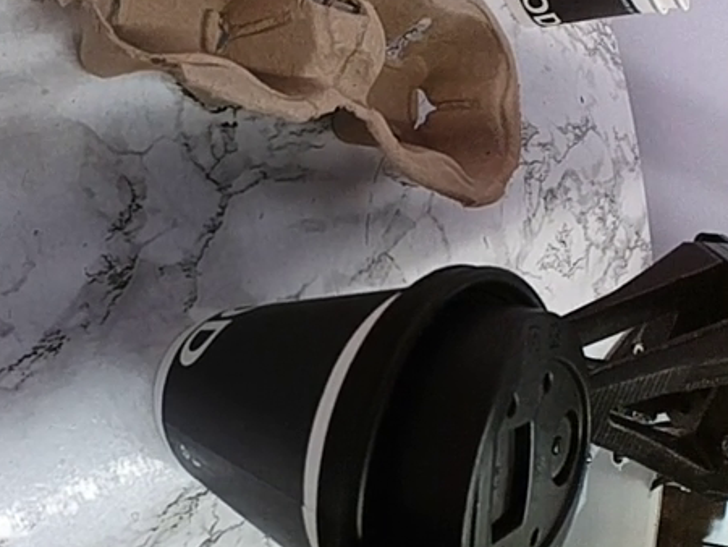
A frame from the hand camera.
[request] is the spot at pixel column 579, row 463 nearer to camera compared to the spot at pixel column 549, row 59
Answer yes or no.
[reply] yes
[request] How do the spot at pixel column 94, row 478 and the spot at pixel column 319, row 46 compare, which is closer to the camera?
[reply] the spot at pixel column 94, row 478
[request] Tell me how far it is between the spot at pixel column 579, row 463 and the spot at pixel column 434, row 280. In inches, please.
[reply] 3 inches
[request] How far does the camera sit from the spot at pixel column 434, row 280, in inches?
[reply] 4 inches
